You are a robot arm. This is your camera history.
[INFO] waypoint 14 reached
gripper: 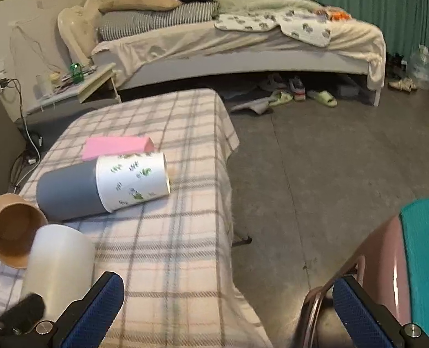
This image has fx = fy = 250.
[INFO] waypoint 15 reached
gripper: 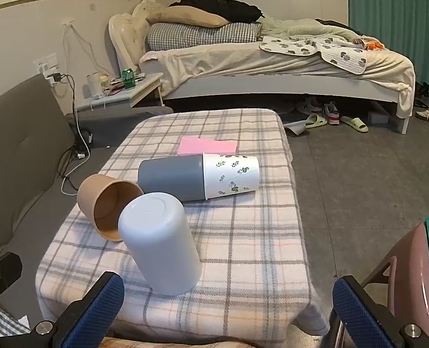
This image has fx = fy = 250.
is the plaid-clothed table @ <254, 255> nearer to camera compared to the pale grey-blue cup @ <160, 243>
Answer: No
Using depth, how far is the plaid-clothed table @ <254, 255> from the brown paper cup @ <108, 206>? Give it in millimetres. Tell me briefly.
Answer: About 255 mm.
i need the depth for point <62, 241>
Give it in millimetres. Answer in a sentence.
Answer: It's about 353 mm away.
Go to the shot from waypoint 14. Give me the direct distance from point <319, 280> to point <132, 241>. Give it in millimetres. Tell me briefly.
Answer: Estimated: 654 mm.
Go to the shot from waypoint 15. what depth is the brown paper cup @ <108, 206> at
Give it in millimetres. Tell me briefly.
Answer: Somewhere near 396 mm.
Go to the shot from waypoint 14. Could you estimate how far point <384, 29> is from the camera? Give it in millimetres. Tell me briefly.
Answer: Roughly 2358 mm from the viewpoint.
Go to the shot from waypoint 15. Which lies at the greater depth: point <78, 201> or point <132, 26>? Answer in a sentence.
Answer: Point <132, 26> is further away.
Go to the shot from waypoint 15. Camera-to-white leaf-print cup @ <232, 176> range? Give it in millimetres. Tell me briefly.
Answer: Close to 361 mm.
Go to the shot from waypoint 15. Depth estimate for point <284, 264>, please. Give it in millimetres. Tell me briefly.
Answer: Approximately 275 mm.
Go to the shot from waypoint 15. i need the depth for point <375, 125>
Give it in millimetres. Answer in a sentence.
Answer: I'd estimate 1679 mm.
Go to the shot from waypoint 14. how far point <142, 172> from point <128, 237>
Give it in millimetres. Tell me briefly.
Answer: 77 mm or so.
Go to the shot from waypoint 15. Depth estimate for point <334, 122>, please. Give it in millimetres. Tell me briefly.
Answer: 1689 mm or so.
